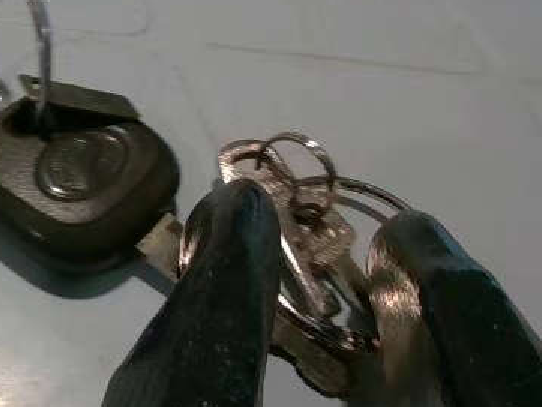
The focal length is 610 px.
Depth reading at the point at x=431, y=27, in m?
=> around 0.204 m
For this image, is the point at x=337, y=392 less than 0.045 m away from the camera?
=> no
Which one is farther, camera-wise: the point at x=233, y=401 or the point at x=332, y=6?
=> the point at x=332, y=6
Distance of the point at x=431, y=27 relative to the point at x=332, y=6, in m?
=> around 0.037 m
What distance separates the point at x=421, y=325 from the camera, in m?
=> around 0.077 m
